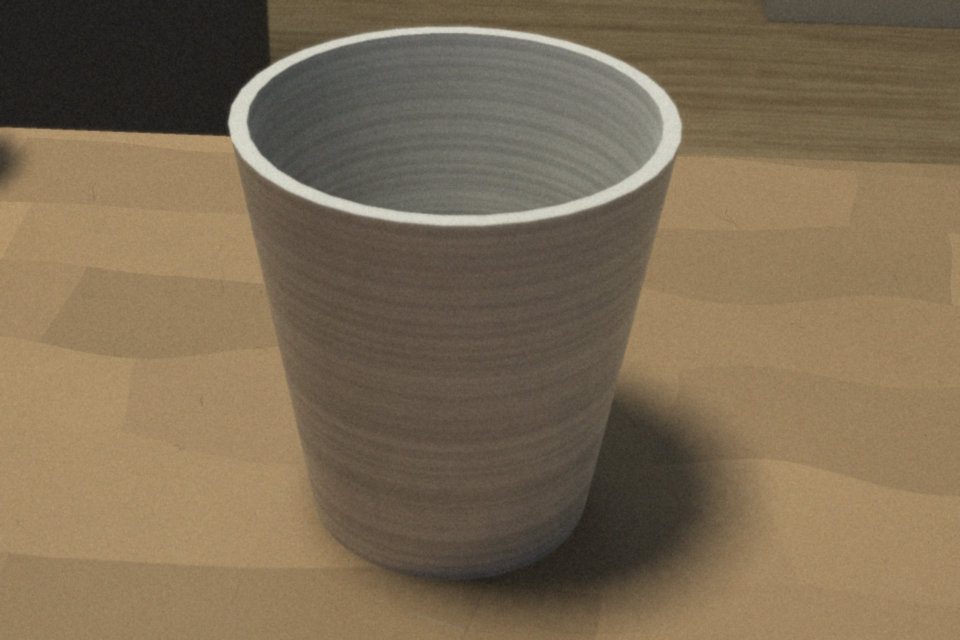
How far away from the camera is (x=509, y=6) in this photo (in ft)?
8.95

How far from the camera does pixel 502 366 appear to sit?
262mm

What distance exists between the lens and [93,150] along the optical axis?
435 millimetres

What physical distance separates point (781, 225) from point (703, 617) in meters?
0.15

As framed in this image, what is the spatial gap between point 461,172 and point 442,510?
0.07m

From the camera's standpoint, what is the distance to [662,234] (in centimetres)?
40.3

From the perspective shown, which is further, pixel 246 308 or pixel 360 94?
pixel 246 308

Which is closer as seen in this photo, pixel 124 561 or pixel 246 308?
pixel 124 561

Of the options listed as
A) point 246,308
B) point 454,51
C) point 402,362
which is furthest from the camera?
point 246,308

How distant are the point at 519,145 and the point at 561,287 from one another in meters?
0.06

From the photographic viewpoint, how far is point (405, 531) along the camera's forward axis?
0.944 feet

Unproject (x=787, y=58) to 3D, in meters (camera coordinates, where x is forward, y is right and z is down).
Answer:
(2.571, 0.489, -0.416)

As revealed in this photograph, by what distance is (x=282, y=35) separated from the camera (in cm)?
260.2

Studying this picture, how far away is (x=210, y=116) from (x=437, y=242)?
4.288 ft

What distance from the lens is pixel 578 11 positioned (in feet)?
8.91

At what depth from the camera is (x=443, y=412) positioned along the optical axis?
0.876 feet

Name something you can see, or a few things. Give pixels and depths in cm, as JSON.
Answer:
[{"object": "cup", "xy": [452, 315], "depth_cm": 25.3}]

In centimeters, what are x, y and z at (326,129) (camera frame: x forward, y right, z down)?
(30.0, -2.8, -3.5)
